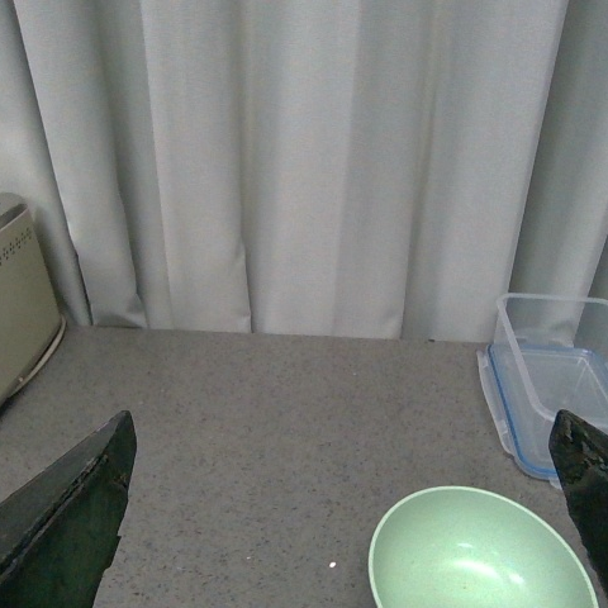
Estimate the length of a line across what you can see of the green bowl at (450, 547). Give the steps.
Physical size ≈ 13.0 cm
Opposite edges: (370, 547), (569, 547)
Size in pixels = 569 − 370 = 199 px
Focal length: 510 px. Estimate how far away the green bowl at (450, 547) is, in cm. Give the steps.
Distance = focal length × physical size / size in pixels = 510 × 13.0 / 199 = 33.3 cm
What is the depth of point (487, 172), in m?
0.531
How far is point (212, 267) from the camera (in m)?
0.596
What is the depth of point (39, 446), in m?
0.482
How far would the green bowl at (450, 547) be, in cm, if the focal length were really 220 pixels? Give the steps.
Distance = focal length × physical size / size in pixels = 220 × 13.0 / 199 = 14.4 cm
